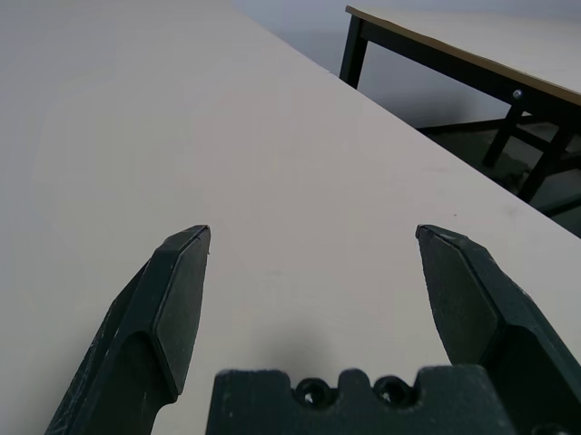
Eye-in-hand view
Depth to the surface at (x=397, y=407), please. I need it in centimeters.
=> I'd say 5.7 cm.
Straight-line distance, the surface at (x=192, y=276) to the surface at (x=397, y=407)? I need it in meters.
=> roughly 0.067 m
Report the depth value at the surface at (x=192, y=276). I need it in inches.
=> About 4.1 in.
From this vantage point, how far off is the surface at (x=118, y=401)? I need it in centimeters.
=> I'd say 6.9 cm.
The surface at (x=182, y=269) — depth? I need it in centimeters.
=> It's roughly 9.6 cm from the lens.
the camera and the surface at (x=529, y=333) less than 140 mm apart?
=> yep
